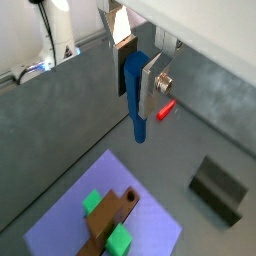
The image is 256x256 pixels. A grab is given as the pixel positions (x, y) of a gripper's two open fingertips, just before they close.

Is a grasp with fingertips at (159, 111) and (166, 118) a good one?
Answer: Yes

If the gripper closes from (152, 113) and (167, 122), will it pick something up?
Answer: Yes

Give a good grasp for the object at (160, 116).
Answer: [[163, 105], [171, 116]]

